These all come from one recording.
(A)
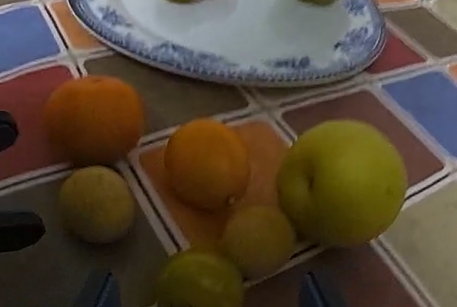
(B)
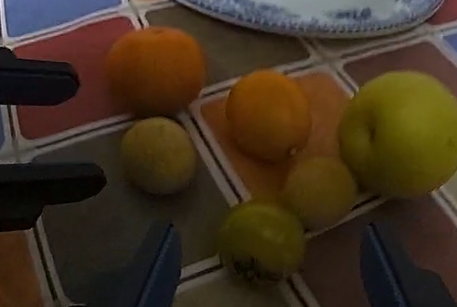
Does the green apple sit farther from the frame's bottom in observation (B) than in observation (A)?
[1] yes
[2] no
[1] yes
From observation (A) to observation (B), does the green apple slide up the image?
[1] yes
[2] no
[1] yes
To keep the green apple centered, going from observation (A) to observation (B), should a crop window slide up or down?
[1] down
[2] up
[2] up
